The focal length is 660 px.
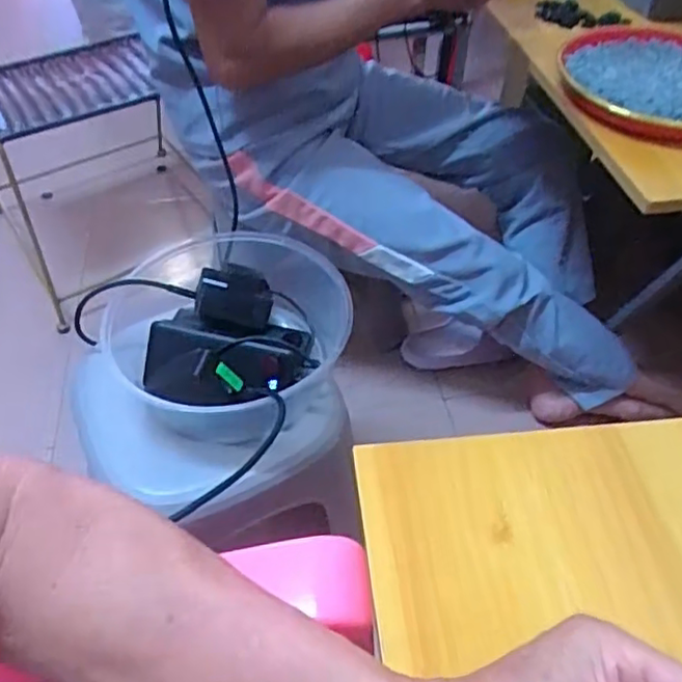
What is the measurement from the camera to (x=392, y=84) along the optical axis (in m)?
0.960

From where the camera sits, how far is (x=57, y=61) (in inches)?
45.95

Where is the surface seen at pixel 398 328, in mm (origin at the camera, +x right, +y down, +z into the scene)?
(99, -23, 1155)

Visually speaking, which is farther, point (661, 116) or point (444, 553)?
point (661, 116)

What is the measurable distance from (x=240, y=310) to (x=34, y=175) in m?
0.982

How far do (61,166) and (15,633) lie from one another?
4.204 feet

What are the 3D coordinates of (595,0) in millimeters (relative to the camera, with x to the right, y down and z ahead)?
(366, -490, 929)

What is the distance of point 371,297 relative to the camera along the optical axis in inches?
45.32

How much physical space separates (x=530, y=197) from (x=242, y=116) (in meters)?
0.428

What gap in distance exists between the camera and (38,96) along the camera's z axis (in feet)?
3.641

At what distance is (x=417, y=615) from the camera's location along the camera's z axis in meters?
0.348

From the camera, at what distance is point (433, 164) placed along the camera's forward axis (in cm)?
99.6

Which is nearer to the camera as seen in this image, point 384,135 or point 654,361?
point 384,135

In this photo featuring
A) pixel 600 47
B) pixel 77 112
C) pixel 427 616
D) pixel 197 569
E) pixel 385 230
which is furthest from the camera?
pixel 77 112

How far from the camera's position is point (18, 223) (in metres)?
1.322

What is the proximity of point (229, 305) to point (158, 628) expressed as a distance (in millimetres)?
434

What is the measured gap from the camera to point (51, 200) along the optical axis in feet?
4.802

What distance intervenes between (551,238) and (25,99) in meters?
0.886

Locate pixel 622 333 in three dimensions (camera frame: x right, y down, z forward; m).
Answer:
(0.443, -0.013, 1.051)

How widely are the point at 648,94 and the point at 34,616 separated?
707 millimetres

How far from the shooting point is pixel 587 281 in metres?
1.026

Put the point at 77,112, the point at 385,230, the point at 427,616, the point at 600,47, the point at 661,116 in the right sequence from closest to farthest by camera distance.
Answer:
the point at 427,616 < the point at 661,116 < the point at 600,47 < the point at 385,230 < the point at 77,112

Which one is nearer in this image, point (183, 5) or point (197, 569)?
point (197, 569)
